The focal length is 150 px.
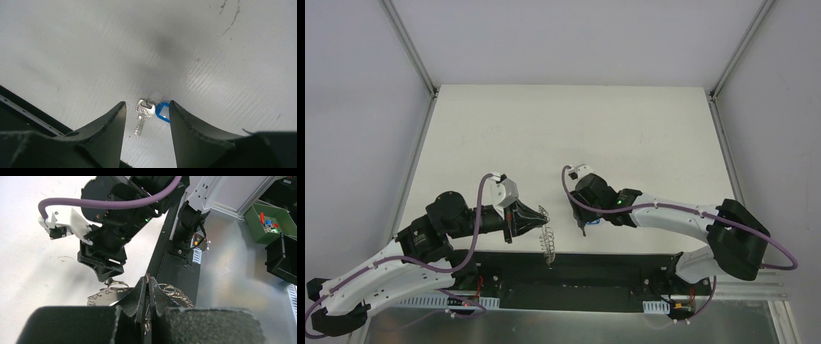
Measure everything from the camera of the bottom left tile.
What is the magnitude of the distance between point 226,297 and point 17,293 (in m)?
0.563

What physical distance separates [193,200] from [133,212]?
9.97 inches

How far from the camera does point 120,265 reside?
0.329m

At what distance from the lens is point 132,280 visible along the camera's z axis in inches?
17.04

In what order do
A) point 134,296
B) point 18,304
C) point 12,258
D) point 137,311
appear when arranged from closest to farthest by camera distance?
point 137,311, point 134,296, point 18,304, point 12,258

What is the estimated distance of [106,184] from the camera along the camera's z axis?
193mm

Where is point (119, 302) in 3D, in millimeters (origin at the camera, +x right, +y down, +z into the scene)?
(-17, 23, 84)

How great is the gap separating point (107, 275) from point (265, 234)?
2.052 feet

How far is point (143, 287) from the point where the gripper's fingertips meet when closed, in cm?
3.8

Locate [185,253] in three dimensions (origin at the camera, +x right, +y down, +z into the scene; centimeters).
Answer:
(11.9, -2.8, 52.1)

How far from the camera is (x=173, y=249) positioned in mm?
521

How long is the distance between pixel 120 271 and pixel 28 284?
24.3 cm

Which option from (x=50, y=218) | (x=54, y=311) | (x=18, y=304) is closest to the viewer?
(x=54, y=311)

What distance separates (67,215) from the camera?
0.817ft

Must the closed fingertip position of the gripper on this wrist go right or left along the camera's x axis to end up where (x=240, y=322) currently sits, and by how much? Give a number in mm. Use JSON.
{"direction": "right", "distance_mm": 20}

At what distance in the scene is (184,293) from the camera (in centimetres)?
44.4

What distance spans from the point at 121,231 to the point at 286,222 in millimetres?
813

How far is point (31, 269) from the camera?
0.390 metres

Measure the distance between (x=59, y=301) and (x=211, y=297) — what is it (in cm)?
41.4

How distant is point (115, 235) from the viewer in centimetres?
27.1

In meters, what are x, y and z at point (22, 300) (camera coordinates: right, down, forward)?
(-0.297, 0.090, 0.346)

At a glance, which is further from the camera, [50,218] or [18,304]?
[18,304]

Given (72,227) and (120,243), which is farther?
(120,243)

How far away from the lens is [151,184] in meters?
0.224

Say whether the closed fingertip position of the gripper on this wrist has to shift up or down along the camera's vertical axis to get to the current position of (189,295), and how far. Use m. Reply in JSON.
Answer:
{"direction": "down", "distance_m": 0.081}

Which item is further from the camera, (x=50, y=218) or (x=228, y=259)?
(x=228, y=259)

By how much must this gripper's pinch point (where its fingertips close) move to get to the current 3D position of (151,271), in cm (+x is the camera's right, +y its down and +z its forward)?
(0.6, 1.2, 31.3)
